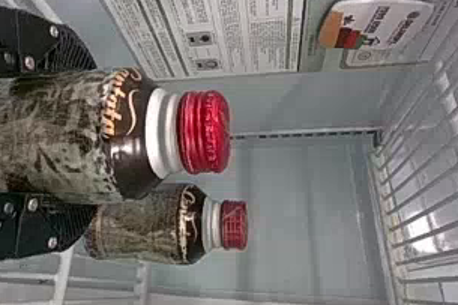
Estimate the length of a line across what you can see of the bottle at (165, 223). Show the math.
Real size ≈ 5.9 cm
Opposite edges: (165, 185), (165, 263)
Size in pixels = 263 - 185 = 78 px
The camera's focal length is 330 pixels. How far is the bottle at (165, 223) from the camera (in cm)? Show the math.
Depth = focal length × real size / size in pixels = 330 × 5.9 / 78 = 25.0 cm
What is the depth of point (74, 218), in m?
0.149
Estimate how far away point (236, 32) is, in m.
0.254
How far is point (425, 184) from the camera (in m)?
0.270
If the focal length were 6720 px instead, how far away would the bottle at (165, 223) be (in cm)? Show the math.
Depth = focal length × real size / size in pixels = 6720 × 5.9 / 78 = 508.3 cm
